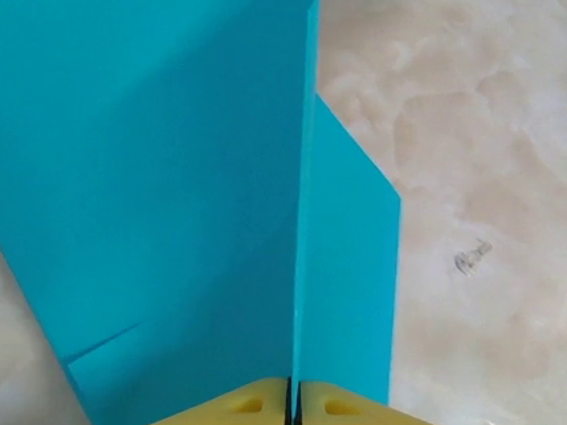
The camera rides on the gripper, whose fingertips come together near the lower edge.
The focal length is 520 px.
wrist camera vertical offset from the tool axis to the folded paper at (182, 158) Answer: Up 2.6 centimeters
gripper to the folded paper at (182, 158): go left or go right? Answer: Left
How much farther forward along the gripper's axis is the folded paper at (182, 158) than the fingertips? Answer: About 5.9 centimeters
